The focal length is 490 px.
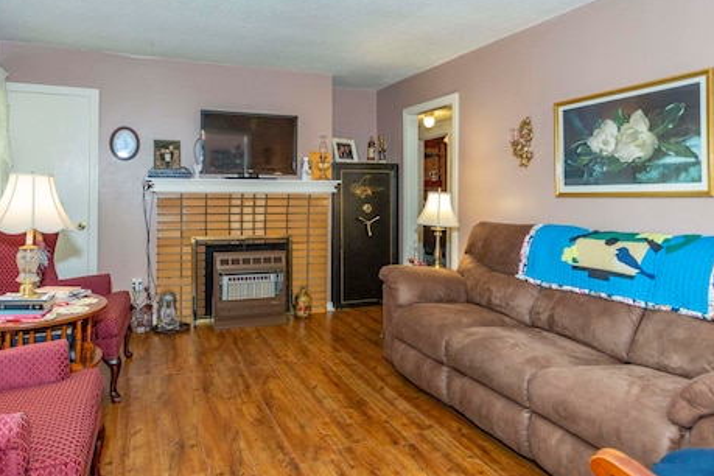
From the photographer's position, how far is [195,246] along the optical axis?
4.47 meters

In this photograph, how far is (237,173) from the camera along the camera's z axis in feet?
14.9

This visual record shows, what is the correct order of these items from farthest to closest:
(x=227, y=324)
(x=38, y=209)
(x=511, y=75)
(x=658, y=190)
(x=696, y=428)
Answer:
1. (x=227, y=324)
2. (x=511, y=75)
3. (x=658, y=190)
4. (x=38, y=209)
5. (x=696, y=428)

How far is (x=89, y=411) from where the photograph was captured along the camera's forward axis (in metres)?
1.64

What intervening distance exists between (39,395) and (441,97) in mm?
3975

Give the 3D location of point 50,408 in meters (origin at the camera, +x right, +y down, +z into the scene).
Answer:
(-1.03, 0.57, 1.58)

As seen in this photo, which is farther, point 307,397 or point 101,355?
point 307,397

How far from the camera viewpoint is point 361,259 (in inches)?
214

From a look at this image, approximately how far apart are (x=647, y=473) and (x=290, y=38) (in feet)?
11.8

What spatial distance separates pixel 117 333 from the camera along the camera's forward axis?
281 cm

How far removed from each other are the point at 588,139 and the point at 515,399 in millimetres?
1781

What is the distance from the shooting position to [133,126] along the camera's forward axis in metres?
4.27

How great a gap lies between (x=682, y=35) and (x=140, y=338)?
14.0 ft

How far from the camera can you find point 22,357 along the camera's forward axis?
1.80m

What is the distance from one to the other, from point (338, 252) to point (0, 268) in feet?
10.4

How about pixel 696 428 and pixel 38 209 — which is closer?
pixel 696 428

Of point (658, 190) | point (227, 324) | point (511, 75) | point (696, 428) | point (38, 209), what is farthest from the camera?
point (227, 324)

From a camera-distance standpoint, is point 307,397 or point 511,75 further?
point 511,75

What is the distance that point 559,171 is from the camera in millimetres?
3415

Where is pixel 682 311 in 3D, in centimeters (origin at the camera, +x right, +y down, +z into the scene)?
(148, 33, 239)

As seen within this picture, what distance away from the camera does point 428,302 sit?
3431mm

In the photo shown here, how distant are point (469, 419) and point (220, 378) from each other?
62.3 inches

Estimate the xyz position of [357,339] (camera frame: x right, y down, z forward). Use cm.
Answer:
(-1, 86, 421)
